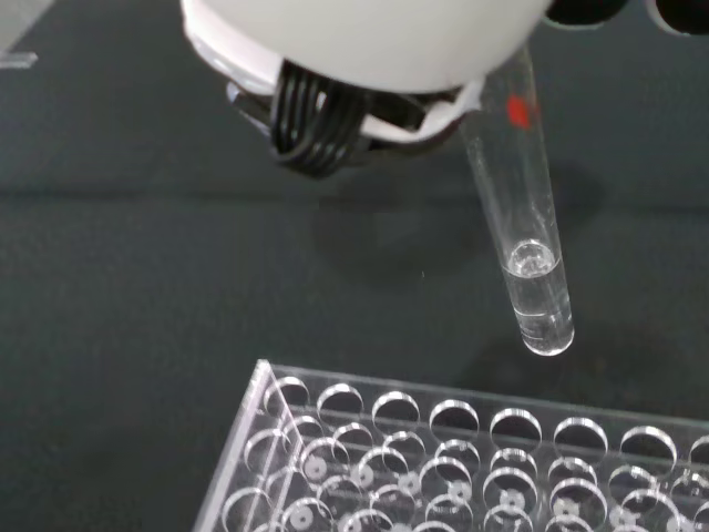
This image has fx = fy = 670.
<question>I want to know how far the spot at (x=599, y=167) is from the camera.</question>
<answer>45.2 centimeters</answer>
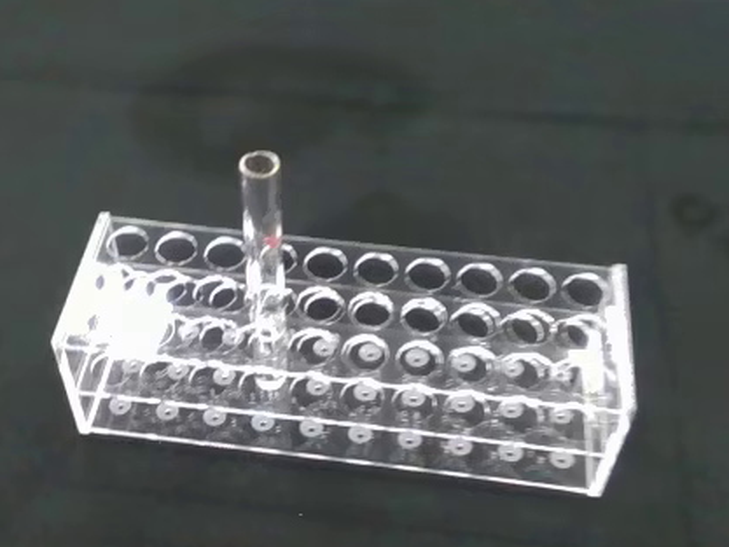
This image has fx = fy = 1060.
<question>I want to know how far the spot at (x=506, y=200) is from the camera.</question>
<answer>62.8 centimeters</answer>
